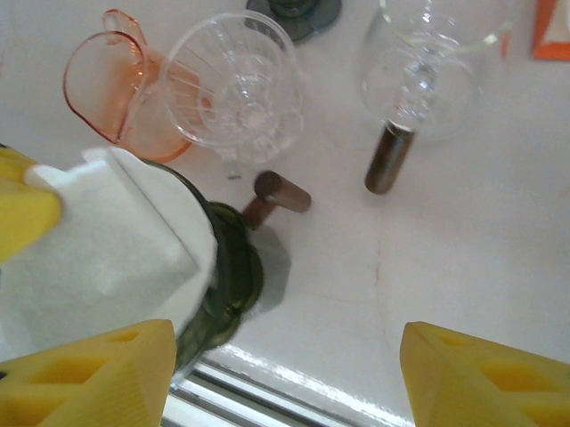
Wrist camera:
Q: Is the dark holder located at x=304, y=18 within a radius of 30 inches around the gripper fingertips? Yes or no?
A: Yes.
